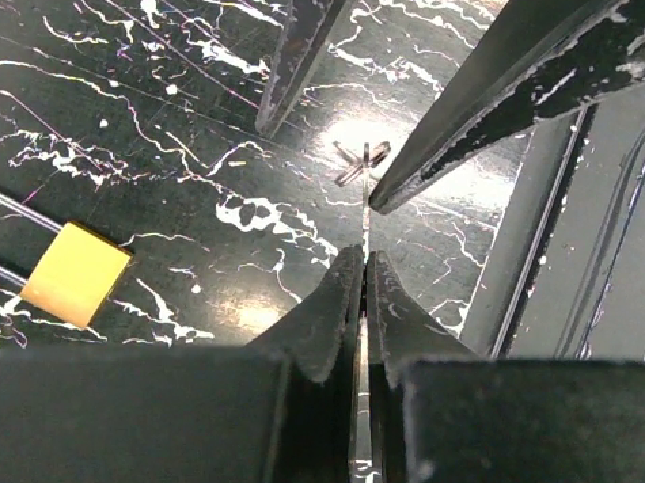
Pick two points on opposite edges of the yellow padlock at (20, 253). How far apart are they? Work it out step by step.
Actual size ≈ 4.6 cm
Edge pixels: (7, 279), (41, 215)
Size in the image = √((41 − 7)² + (279 − 215)²) = 72 px
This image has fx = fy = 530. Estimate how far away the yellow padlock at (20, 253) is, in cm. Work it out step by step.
Distance from the camera = focal length × actual size ÷ size in the image = 530 × 4.6 ÷ 72 = 33.9 cm
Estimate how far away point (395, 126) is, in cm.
38.7
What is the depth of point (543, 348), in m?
0.42
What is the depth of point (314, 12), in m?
0.10
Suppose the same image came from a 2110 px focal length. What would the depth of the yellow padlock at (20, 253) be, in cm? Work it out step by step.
Distance from the camera = focal length × actual size ÷ size in the image = 2110 × 4.6 ÷ 72 = 134.8 cm
